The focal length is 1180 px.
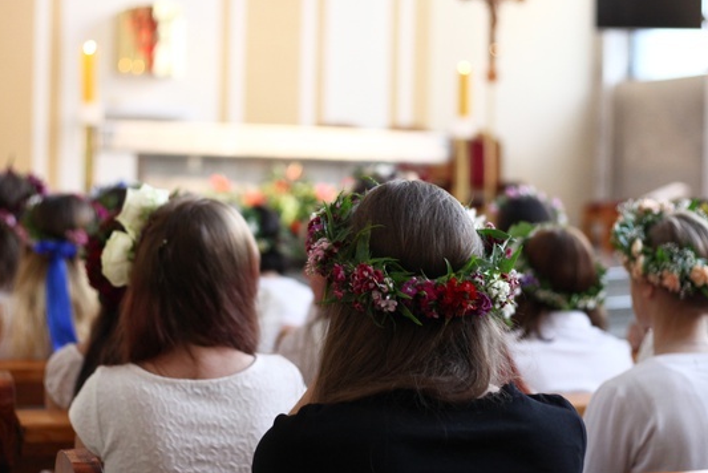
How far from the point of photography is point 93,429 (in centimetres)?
219

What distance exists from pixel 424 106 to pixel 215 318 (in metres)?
9.52

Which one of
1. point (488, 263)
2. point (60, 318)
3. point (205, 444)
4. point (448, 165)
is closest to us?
point (488, 263)

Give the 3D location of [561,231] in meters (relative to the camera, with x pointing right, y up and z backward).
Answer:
(0.58, 0.01, -3.30)

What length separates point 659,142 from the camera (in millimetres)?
11463

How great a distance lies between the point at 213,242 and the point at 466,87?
5.43 m

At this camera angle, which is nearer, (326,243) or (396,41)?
(326,243)

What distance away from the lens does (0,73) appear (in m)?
10.5

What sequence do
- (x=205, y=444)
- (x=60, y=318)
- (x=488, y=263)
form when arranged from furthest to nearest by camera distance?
1. (x=60, y=318)
2. (x=205, y=444)
3. (x=488, y=263)

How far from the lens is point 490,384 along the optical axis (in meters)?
1.58

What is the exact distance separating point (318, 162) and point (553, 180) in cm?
373

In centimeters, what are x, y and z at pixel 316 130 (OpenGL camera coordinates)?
(-28, 80, -888)

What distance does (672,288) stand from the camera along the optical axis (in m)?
2.50

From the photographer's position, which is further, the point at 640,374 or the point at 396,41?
the point at 396,41

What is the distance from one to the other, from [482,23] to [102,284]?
9491 mm

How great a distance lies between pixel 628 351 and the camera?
3467 millimetres

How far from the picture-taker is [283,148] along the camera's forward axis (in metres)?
8.75

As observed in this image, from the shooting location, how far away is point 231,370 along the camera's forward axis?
2.26 meters

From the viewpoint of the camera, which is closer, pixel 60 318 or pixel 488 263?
pixel 488 263

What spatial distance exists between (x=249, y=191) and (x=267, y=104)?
4.37 metres

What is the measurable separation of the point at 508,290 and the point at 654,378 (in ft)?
2.76

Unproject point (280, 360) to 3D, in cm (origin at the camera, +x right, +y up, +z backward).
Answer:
(-15, -25, -235)

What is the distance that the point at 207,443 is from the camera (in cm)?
218
